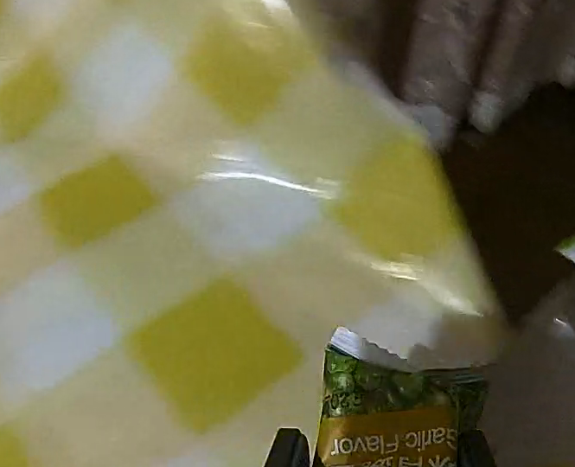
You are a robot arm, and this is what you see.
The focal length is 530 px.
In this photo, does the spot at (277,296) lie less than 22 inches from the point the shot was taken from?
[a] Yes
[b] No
a
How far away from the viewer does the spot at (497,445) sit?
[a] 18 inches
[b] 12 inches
b
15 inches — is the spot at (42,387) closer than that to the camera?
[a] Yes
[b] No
a
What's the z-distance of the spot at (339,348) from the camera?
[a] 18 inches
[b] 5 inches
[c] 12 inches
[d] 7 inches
b
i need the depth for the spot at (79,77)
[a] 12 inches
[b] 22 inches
a
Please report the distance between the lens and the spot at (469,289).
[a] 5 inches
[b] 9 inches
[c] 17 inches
b
